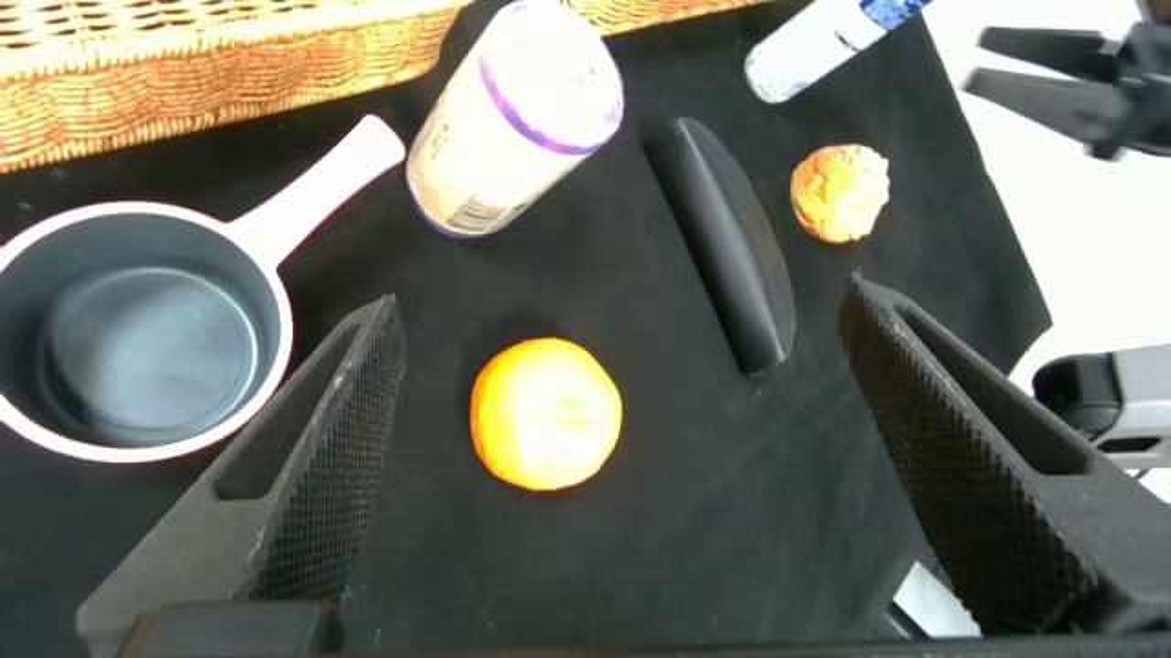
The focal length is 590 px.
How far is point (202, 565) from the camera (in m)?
0.066
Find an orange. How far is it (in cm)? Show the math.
Pixel: (546, 401)
Opposite edges: (471, 414), (621, 414)
Apparent size = 621 - 471 = 150 px
Real size ≈ 7.2 cm
Distance = focal length * real size / apparent size = 590 * 7.2 / 150 = 28.3 cm
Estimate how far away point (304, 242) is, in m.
0.274
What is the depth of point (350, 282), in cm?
28.0
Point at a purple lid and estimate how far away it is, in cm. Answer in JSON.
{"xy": [551, 75], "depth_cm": 22.9}
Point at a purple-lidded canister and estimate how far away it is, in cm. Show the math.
Pixel: (526, 112)
Opposite edges: (451, 80), (573, 167)
Apparent size = sqrt((573 - 451)^2 + (167 - 80)^2) = 150 px
Real size ≈ 6.1 cm
Distance = focal length * real size / apparent size = 590 * 6.1 / 150 = 24.0 cm
